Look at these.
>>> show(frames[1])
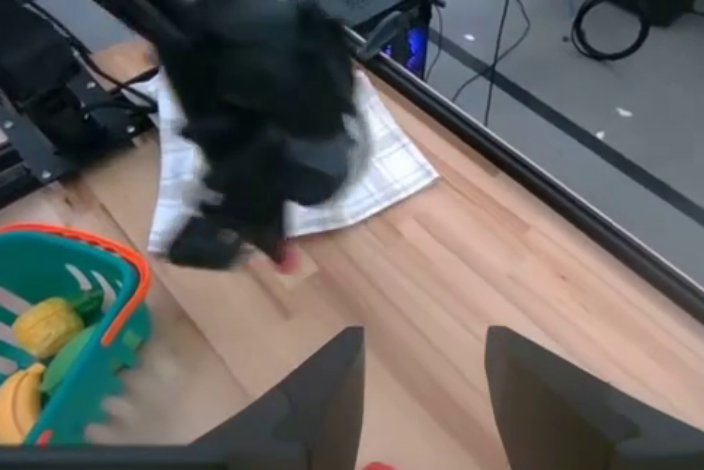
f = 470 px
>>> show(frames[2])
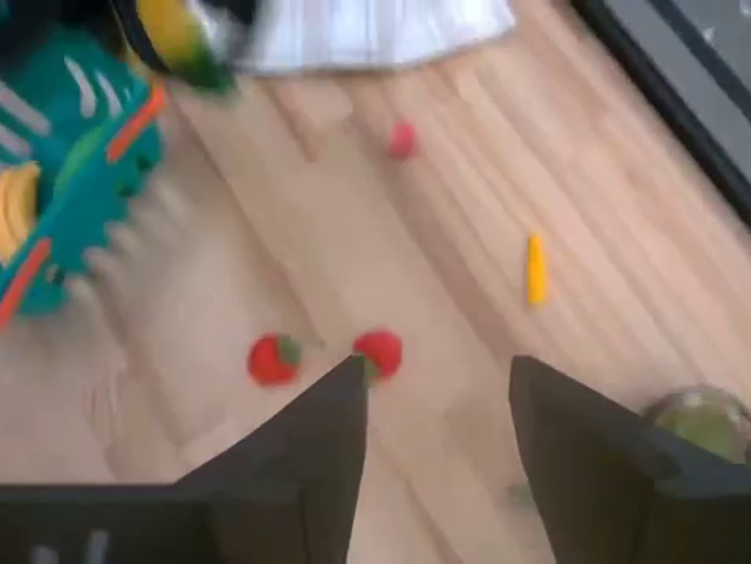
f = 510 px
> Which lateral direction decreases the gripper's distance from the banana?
Left
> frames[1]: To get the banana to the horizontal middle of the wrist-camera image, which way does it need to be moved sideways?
Right
